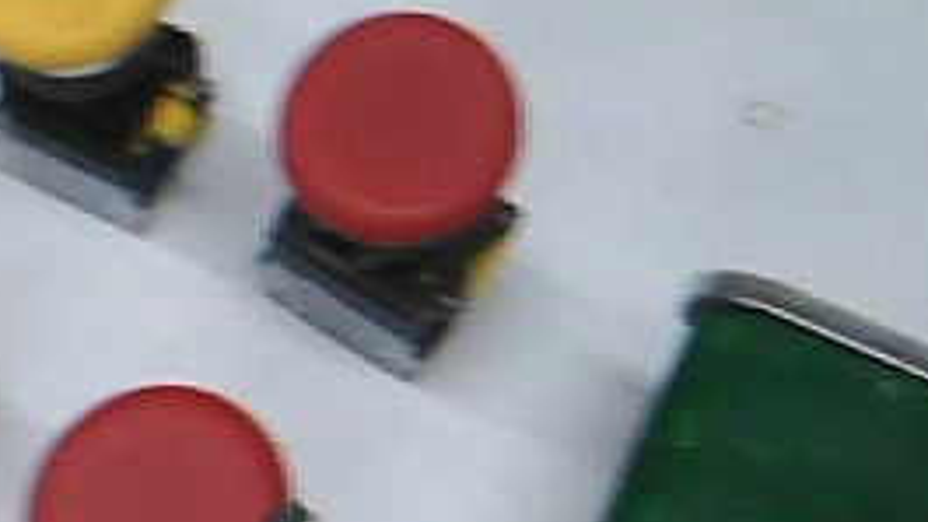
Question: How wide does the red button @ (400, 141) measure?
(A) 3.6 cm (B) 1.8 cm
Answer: A

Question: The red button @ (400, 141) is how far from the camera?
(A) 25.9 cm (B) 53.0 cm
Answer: A

